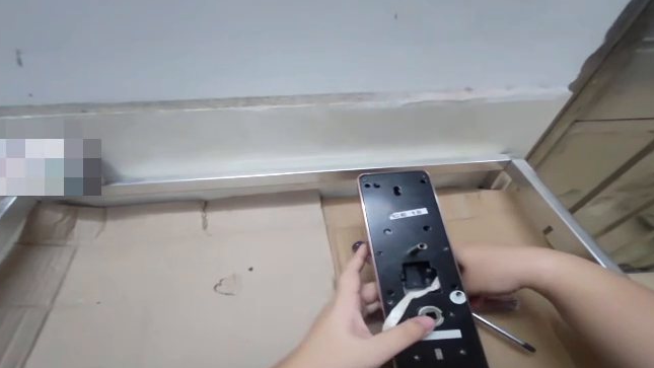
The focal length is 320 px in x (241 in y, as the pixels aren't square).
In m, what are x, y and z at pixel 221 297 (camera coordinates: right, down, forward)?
(-0.122, 0.175, 0.363)

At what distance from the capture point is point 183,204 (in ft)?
1.525

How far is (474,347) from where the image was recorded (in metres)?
0.240

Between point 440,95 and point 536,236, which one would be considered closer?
point 440,95

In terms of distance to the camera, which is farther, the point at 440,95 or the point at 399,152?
the point at 399,152

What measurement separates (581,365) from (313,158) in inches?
16.49

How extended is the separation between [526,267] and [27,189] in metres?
0.529

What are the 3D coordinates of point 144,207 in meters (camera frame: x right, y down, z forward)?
(-0.249, 0.045, 0.464)

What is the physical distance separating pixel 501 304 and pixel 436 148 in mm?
272

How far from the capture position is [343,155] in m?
0.409

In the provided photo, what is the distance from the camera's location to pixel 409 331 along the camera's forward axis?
0.233m

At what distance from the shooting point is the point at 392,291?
0.273 m

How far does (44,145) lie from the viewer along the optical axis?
0.397 m

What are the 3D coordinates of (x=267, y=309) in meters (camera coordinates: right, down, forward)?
(-0.068, 0.188, 0.347)

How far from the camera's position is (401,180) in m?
0.338

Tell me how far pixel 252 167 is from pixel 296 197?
0.298 ft

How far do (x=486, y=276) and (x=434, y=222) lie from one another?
83 mm

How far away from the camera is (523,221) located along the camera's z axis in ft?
1.378

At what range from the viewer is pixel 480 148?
0.436m

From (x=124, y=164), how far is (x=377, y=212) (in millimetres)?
310
